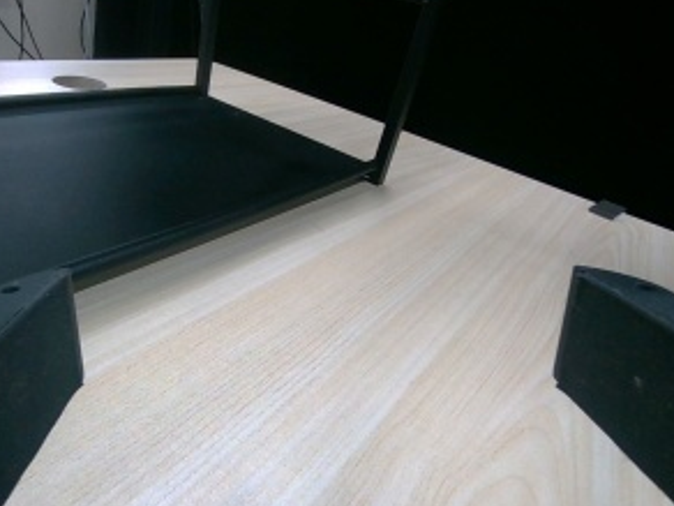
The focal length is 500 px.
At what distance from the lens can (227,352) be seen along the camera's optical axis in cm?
21.2

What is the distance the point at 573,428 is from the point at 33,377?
226 millimetres

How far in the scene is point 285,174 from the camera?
0.385 metres

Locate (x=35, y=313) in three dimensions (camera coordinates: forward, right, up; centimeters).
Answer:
(7.1, -4.6, -0.9)

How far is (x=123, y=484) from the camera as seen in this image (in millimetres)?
150

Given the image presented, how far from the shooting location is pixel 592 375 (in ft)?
0.305

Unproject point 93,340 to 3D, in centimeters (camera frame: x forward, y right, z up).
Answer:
(19.4, -9.9, -3.6)

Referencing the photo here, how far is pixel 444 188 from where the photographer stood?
0.468 m

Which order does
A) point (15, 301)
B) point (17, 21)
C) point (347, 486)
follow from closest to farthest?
1. point (15, 301)
2. point (347, 486)
3. point (17, 21)

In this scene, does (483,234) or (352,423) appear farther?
(483,234)

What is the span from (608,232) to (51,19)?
1679 millimetres

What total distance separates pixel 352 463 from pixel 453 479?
0.038 m

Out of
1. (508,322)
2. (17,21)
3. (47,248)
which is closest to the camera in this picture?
(47,248)

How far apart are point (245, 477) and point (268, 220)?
0.185 m

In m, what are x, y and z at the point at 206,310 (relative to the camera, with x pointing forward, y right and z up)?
(0.231, -0.061, -0.027)

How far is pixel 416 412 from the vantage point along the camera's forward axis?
213mm

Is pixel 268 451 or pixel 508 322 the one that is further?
pixel 508 322

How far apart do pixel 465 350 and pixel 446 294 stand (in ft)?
0.169

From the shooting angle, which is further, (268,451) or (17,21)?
(17,21)

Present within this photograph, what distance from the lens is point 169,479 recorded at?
0.156m

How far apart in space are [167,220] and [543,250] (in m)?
0.280

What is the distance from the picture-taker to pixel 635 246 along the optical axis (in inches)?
18.00

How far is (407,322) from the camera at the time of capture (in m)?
0.269
